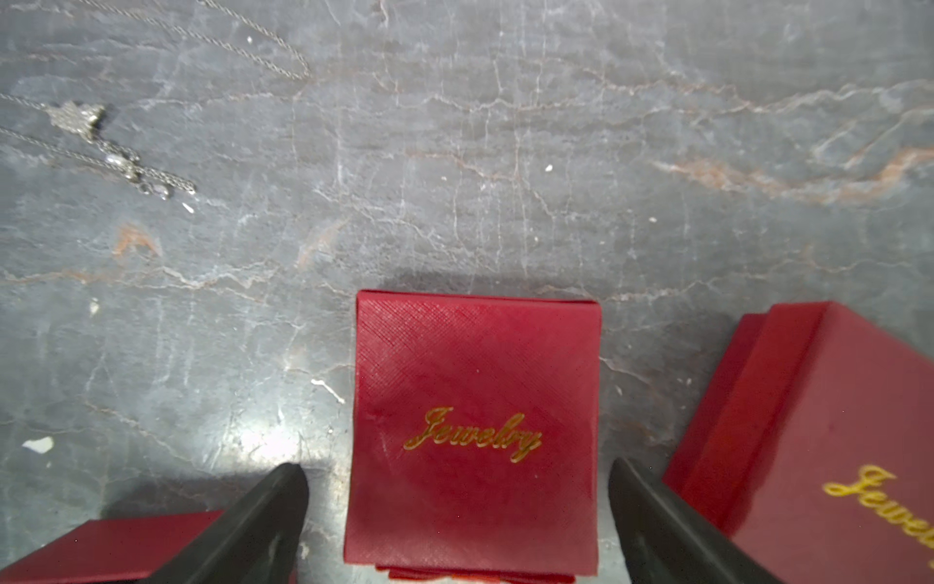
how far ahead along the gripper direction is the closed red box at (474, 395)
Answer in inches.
I'd say 0.7in.
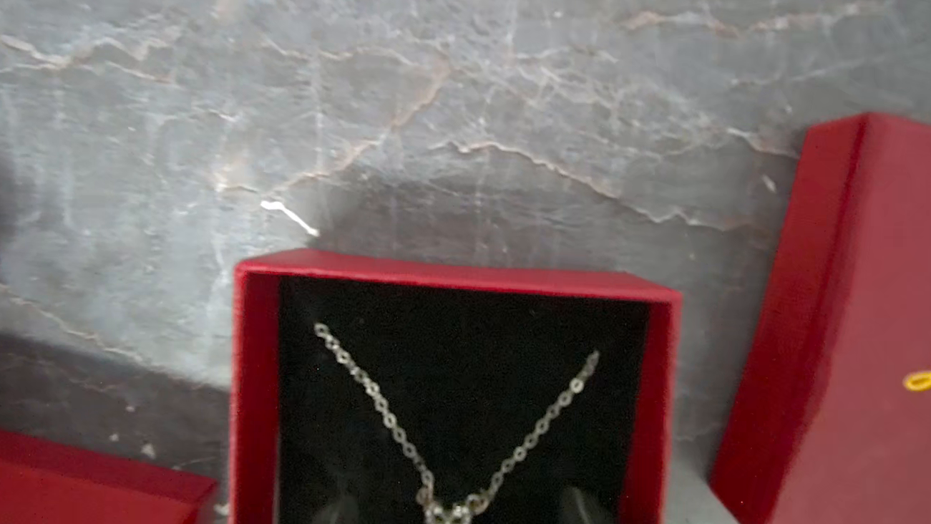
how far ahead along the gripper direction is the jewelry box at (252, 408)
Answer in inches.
I'd say 0.4in.
